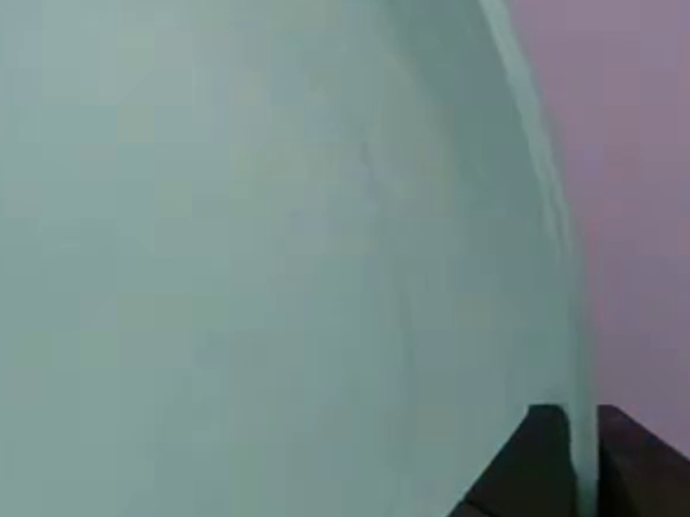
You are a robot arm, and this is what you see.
Operator: Checking: how far is the spot at <270, 485> from my camera right now? A rough figure will do.
Robot: 0.14 m.
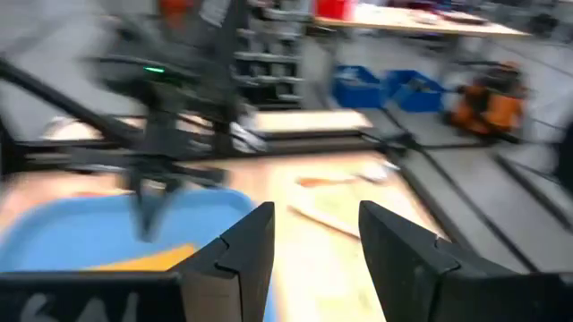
Operator: Checking: how far is the spot at <269, 303> from my camera right now? A rough figure will do.
Robot: 0.35 m.
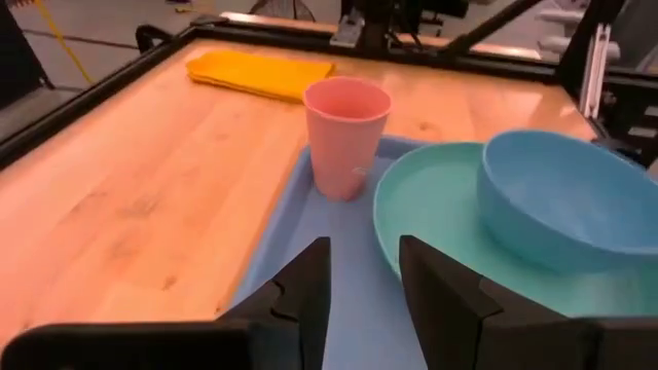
Operator: Checking: how far is the spot at <401, 253> from my camera right now? A rough figure will do.
Robot: 0.10 m.
